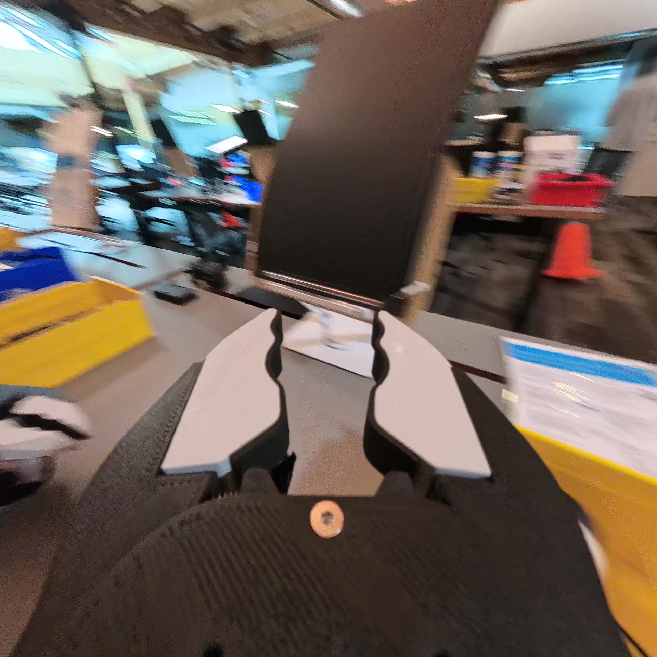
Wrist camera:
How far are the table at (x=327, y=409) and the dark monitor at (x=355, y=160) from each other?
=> 36.7 cm
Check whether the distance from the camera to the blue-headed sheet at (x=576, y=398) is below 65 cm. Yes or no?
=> yes
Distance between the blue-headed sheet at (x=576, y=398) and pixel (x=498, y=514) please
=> 50.6 cm
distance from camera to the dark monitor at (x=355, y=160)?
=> 39.1 cm
